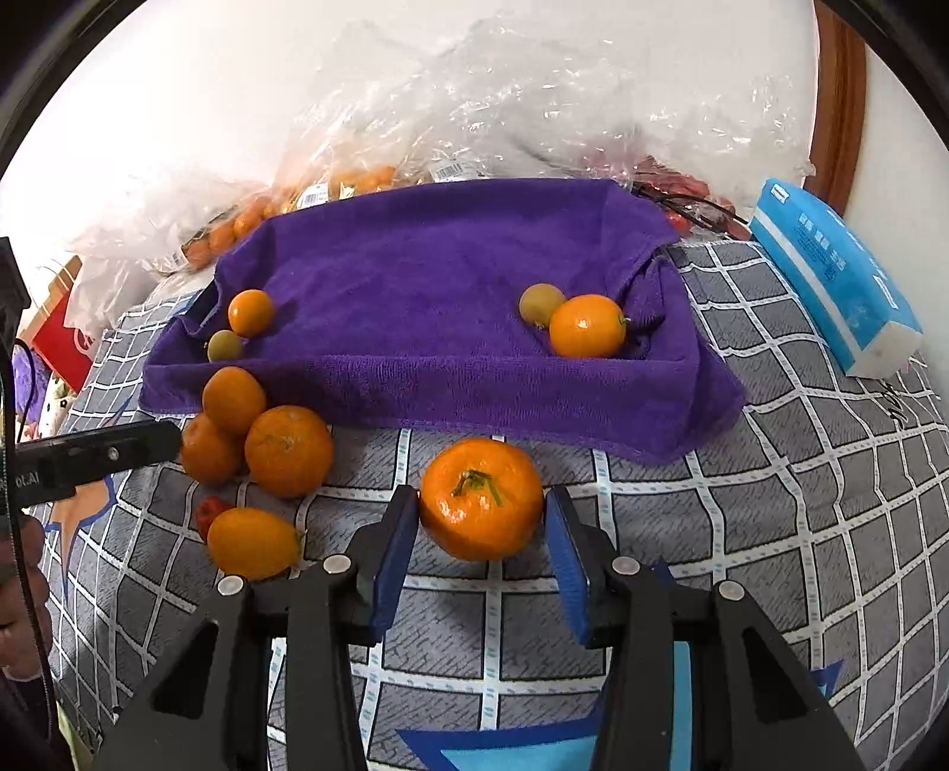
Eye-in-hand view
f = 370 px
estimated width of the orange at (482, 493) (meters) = 0.039
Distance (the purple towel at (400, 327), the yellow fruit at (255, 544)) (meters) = 0.139
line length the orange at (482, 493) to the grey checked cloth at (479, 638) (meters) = 0.054
